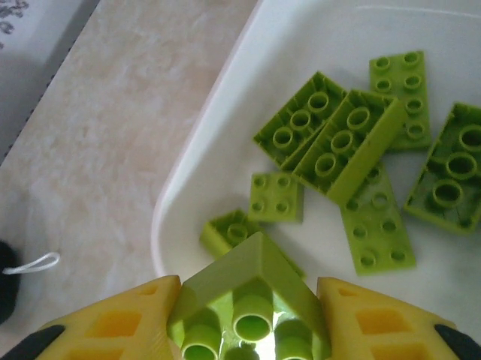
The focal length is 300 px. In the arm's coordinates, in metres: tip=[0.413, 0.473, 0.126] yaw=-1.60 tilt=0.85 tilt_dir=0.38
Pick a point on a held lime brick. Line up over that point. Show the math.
Held lime brick: at (248, 296)
Spot straight below the gripper: (242, 294)
Error right in the picture ≈ 0.011 m
Error up in the picture ≈ 0.001 m
Picture right, in the arm's axes = (cos(yaw), sin(yaw)) = (cos(-1.60), sin(-1.60)) = (-0.029, -1.000)
Picture up, in the arm's axes = (-sin(yaw), cos(yaw)) = (1.000, -0.029)
Move = error right × picture right + error up × picture up = 0.011 × (-0.029, -1.000) + 0.001 × (1.000, -0.029) = (0.001, -0.011) m
Target = tip + move = (0.413, 0.473) + (0.001, -0.011) = (0.414, 0.462) m
Distance to move = √(0.001² + (-0.011)²) = 0.011 m
Lined up already (within 0.02 m)? 0.011 < 0.02, so yes
